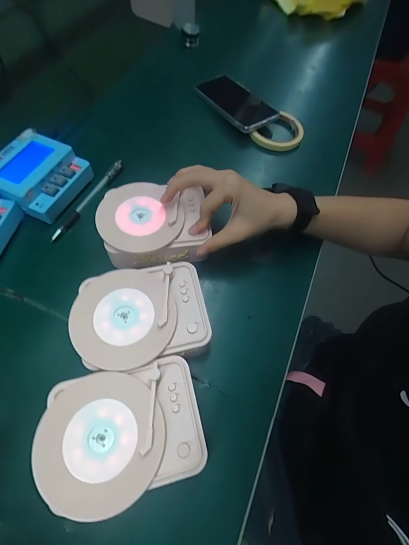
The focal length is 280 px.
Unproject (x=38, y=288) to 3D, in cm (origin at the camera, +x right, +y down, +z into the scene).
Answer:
(-19.9, 1.9, 33.3)

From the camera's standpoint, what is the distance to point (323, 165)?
133.6 cm

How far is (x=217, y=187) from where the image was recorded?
302 mm

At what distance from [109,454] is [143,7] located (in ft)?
3.034

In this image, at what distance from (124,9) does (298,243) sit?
0.759 meters

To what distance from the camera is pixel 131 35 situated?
70.2 cm

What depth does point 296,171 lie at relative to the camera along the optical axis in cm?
138.7

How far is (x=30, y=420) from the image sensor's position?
10.83 inches

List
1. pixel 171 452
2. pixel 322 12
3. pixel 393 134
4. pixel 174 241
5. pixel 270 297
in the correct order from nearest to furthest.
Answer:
pixel 171 452
pixel 174 241
pixel 270 297
pixel 322 12
pixel 393 134

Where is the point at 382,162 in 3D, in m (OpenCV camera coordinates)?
(0.983, -0.607, 1.540)

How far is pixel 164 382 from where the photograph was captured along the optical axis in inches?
10.01

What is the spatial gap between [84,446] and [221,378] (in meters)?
0.140

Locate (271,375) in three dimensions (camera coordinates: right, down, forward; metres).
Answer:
(0.075, 0.115, 0.311)

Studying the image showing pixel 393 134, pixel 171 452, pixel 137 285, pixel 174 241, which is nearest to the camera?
pixel 171 452

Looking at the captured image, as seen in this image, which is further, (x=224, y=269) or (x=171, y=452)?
(x=224, y=269)

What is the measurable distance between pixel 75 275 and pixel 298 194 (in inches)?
11.41

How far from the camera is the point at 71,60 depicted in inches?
31.97

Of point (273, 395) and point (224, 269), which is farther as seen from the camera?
point (224, 269)

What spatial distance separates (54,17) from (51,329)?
0.939 m

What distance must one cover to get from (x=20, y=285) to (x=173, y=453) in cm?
25.7

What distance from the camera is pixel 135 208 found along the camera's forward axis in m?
0.335

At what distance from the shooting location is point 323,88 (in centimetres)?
94.6

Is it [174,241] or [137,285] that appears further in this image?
[174,241]
